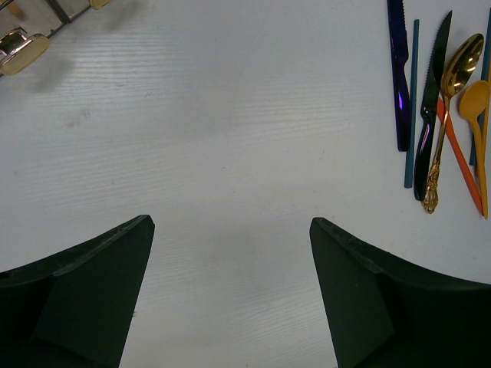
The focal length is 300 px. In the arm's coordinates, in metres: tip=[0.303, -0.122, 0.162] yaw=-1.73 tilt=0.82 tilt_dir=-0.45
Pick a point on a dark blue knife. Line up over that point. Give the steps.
Dark blue knife: at (400, 51)
Where the gripper would land: (192, 190)
Offset right in the picture: about 0.223 m
Offset up in the picture: about 0.146 m
Picture right, in the arm's axes = (cos(yaw), sin(yaw)) = (cos(-1.73), sin(-1.73)) = (-0.159, -0.987)
Picture up, in the arm's axes = (-sin(yaw), cos(yaw)) = (0.987, -0.159)
Move = offset right * picture right + offset up * picture up = 0.223 * (-0.159, -0.987) + 0.146 * (0.987, -0.159) = (0.109, -0.243) m
New position = tip + move = (0.303, -0.122) + (0.109, -0.243) = (0.412, -0.365) m
Length of the move = sqrt(0.109^2 + (-0.243)^2) = 0.266 m
Lined up to begin with (within 0.02 m)? 0.266 >= 0.02, so no
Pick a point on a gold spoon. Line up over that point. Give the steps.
Gold spoon: at (461, 67)
Where the gripper would land: (192, 190)
Offset right in the picture: about 0.289 m
Offset up in the picture: about 0.131 m
Picture right, in the arm's axes = (cos(yaw), sin(yaw)) = (cos(-1.73), sin(-1.73)) = (-0.159, -0.987)
Picture up, in the arm's axes = (-sin(yaw), cos(yaw)) = (0.987, -0.159)
Move = offset right * picture right + offset up * picture up = 0.289 * (-0.159, -0.987) + 0.131 * (0.987, -0.159) = (0.083, -0.306) m
New position = tip + move = (0.303, -0.122) + (0.083, -0.306) = (0.386, -0.428) m
Length of the move = sqrt(0.083^2 + (-0.306)^2) = 0.317 m
Lined up to begin with (within 0.02 m)? 0.317 >= 0.02, so no
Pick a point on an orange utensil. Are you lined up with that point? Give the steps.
Orange utensil: at (472, 188)
Where the gripper would land: (192, 190)
Offset right in the picture: about 0.350 m
Offset up in the picture: about -0.006 m
Picture right, in the arm's axes = (cos(yaw), sin(yaw)) = (cos(-1.73), sin(-1.73)) = (-0.159, -0.987)
Picture up, in the arm's axes = (-sin(yaw), cos(yaw)) = (0.987, -0.159)
Move = offset right * picture right + offset up * picture up = 0.350 * (-0.159, -0.987) + (-0.006) * (0.987, -0.159) = (-0.062, -0.344) m
New position = tip + move = (0.303, -0.122) + (-0.062, -0.344) = (0.241, -0.466) m
Length of the move = sqrt((-0.062)^2 + (-0.344)^2) = 0.350 m
Lined up (within 0.02 m)? 0.350 >= 0.02, so no
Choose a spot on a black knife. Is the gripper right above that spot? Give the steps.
Black knife: at (435, 70)
Where the gripper would land: (192, 190)
Offset right in the picture: about 0.273 m
Offset up in the picture: about 0.131 m
Picture right, in the arm's axes = (cos(yaw), sin(yaw)) = (cos(-1.73), sin(-1.73)) = (-0.159, -0.987)
Picture up, in the arm's axes = (-sin(yaw), cos(yaw)) = (0.987, -0.159)
Move = offset right * picture right + offset up * picture up = 0.273 * (-0.159, -0.987) + 0.131 * (0.987, -0.159) = (0.086, -0.290) m
New position = tip + move = (0.303, -0.122) + (0.086, -0.290) = (0.389, -0.412) m
Length of the move = sqrt(0.086^2 + (-0.290)^2) = 0.302 m
Lined up (within 0.02 m)? 0.302 >= 0.02, so no
